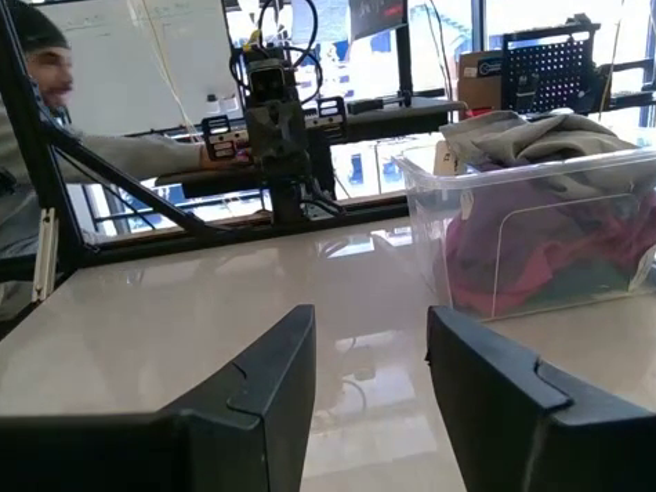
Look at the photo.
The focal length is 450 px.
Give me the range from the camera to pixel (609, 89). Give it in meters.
approximately 2.243 m
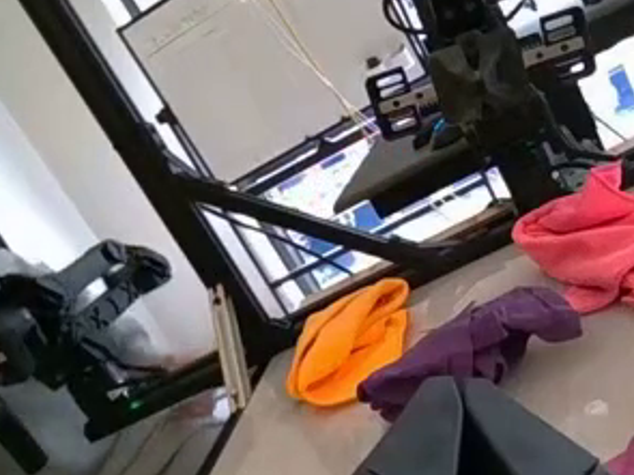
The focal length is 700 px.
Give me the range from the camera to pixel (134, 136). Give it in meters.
approximately 0.739 m
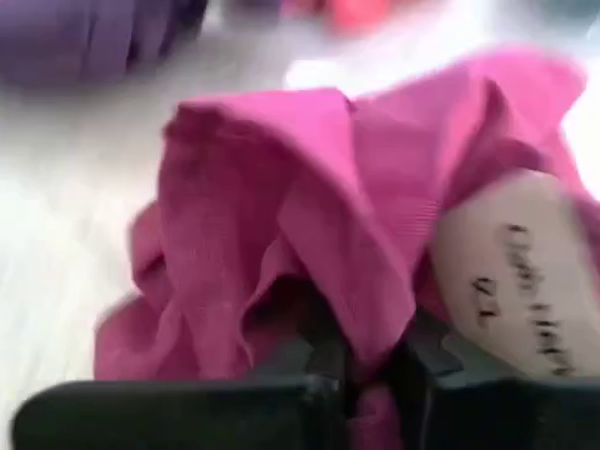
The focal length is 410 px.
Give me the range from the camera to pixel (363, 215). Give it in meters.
approximately 0.075 m
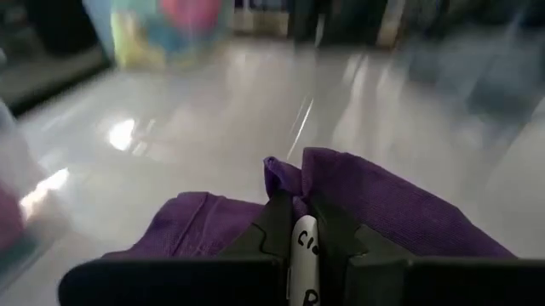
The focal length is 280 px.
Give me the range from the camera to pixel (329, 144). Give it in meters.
approximately 0.324 m
